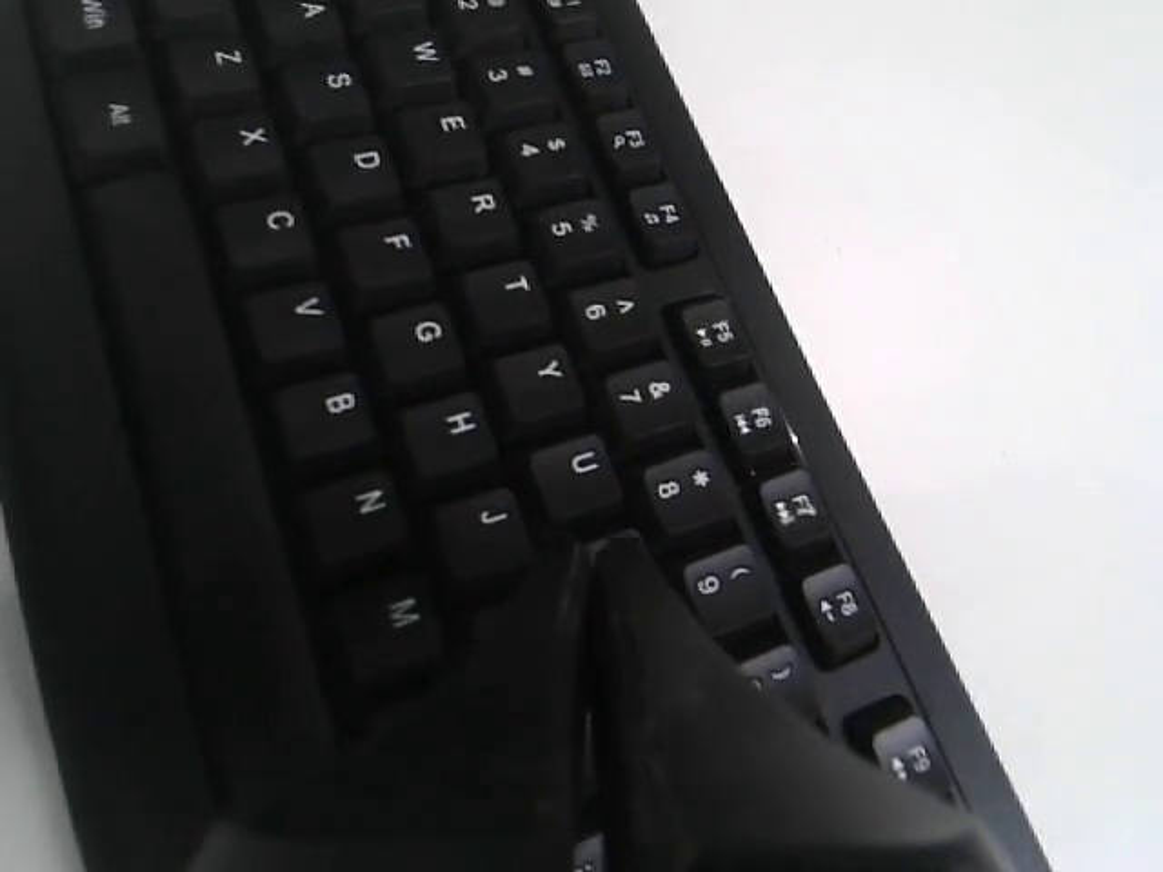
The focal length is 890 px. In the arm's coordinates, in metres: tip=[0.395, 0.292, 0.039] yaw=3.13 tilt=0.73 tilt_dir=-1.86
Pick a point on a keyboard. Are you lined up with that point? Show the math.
Keyboard: pixel (386, 286)
Going straight down, the gripper lands at: (540, 663)
Offset right in the picture ~ -0.031 m
Offset up in the picture ~ 0.066 m
Picture right, in the arm's axes = (cos(yaw), sin(yaw)) = (cos(3.13), sin(3.13)) = (-1.000, 0.012)
Picture up, in the arm's axes = (-sin(yaw), cos(yaw)) = (-0.012, -1.000)
Move = offset right * picture right + offset up * picture up = -0.031 * (-1.000, 0.012) + 0.066 * (-0.012, -1.000) = (0.030, -0.066) m
New position = tip + move = (0.395, 0.292) + (0.030, -0.066) = (0.425, 0.226) m
Length of the move = sqrt(0.030**2 + (-0.066)**2) = 0.072 m
Lined up (within 0.02 m)? 0.072 >= 0.02, so no
